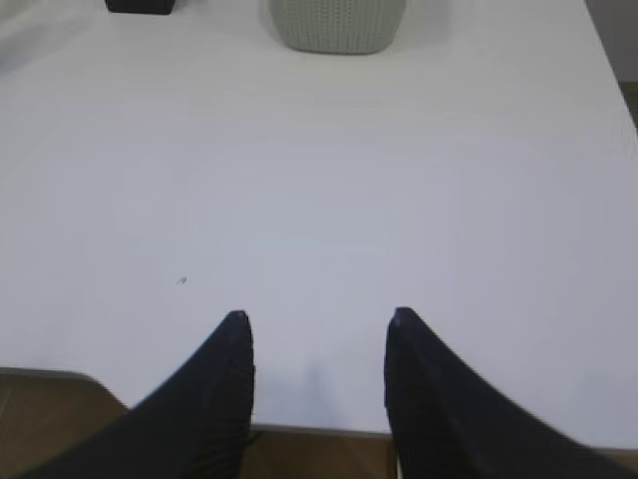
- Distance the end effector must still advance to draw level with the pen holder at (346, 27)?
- Depth-wise, along the approach, the pen holder at (346, 27) lies in front of the fingers by 16.7 inches.
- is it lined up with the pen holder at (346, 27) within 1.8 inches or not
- no
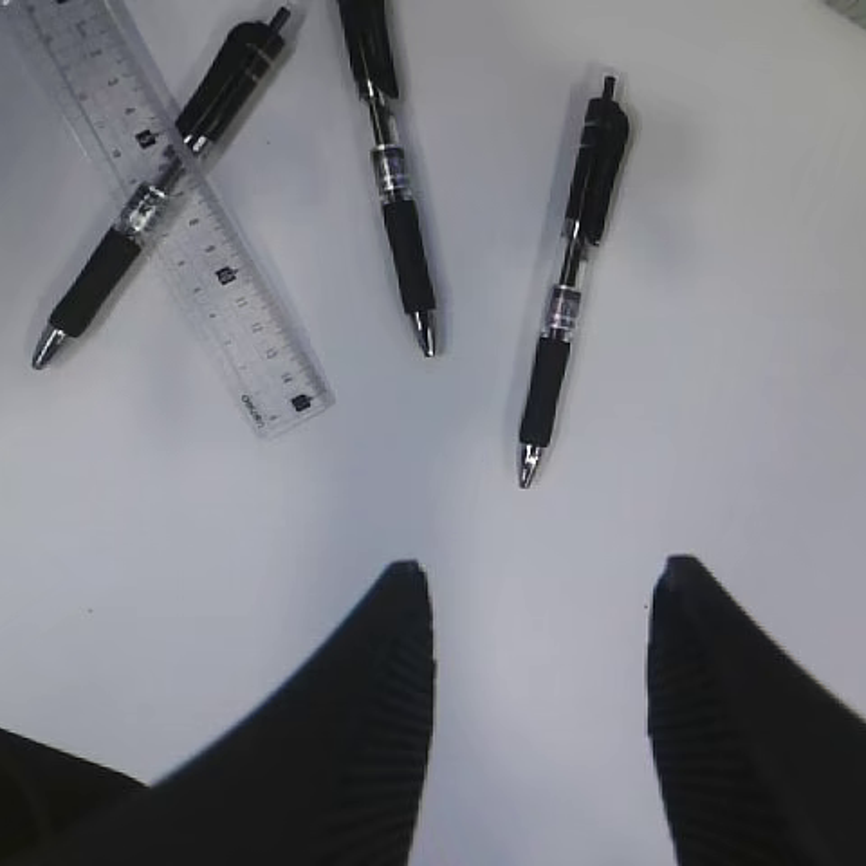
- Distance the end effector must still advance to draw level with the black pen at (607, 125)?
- Depth-wise, along the approach, the black pen at (607, 125) lies in front of the fingers by 8.5 inches.
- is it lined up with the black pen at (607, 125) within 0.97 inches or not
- no
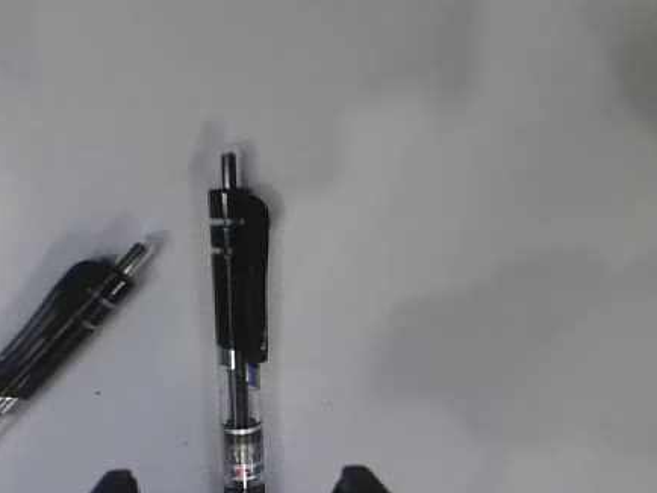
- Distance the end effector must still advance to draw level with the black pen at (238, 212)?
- Depth-wise, along the approach, the black pen at (238, 212) lies in front of the fingers by 3.6 inches.
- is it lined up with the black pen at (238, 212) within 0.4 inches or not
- no
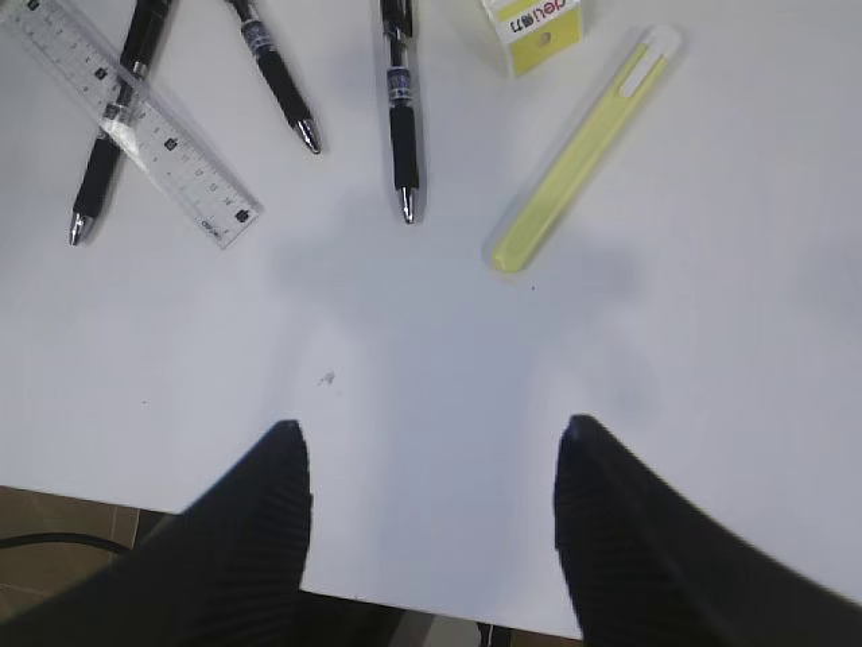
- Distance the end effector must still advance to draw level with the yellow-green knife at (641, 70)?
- Depth-wise, along the approach, the yellow-green knife lies in front of the fingers by 7.9 inches.
